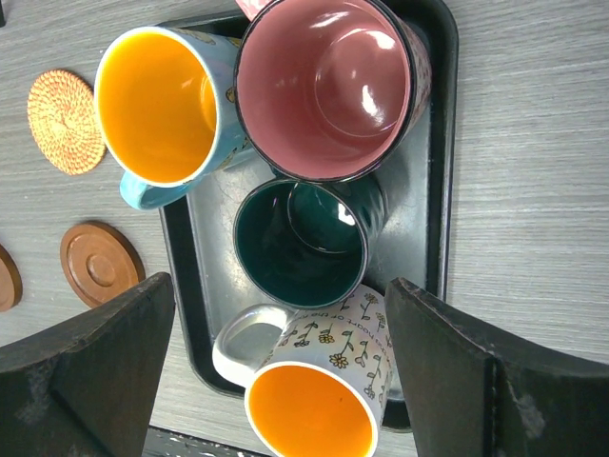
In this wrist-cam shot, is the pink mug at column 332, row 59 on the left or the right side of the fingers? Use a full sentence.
Compared with the jaws, the pink mug at column 332, row 59 is off to the right.
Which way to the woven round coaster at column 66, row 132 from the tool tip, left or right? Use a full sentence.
From the hand's current position, the woven round coaster at column 66, row 132 is to the left.
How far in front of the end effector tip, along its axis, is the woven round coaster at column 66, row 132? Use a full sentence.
In the gripper's forward direction, the gap from the tips to the woven round coaster at column 66, row 132 measures 25.2 cm.
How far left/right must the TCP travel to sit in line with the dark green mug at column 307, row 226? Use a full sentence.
To line the gripper up with the dark green mug at column 307, row 226, it needs to move 2.0 cm to the right.
